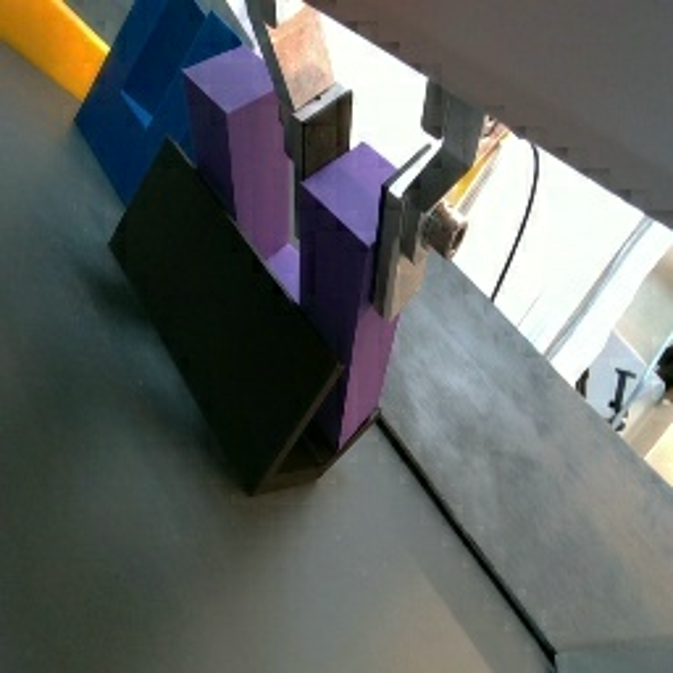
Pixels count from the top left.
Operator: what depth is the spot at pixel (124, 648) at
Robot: about 0.080m
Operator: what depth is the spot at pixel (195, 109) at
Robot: about 0.162m
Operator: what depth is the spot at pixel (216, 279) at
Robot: about 0.166m
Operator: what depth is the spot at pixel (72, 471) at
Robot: about 0.097m
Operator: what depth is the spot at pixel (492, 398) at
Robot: about 0.402m
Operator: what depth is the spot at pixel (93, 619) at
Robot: about 0.079m
